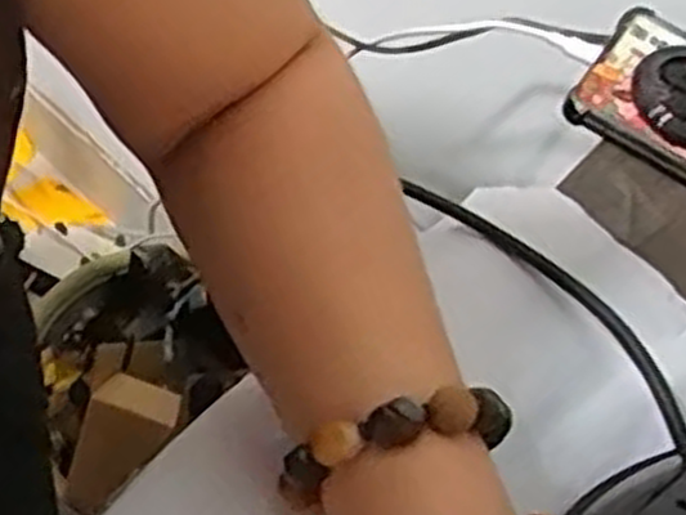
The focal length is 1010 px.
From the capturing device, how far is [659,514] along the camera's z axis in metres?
0.34

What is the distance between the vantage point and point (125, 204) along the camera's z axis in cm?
124.2

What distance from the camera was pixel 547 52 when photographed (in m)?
0.60

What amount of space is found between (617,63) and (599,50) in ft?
0.04

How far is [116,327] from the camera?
89.6cm

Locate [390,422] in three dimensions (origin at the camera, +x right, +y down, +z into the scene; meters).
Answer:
(0.013, 0.046, 0.281)

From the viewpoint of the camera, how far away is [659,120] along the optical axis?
46.5 centimetres

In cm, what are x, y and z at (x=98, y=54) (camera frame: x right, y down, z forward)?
(-8.6, -7.1, 35.0)

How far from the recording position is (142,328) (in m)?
0.90

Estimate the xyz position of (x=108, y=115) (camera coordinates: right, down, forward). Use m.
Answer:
(-0.089, -0.054, 0.378)

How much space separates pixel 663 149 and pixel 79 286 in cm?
58.0

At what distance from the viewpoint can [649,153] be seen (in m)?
0.47

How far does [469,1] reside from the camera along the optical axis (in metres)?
0.62

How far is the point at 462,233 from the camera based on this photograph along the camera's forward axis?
0.44 m
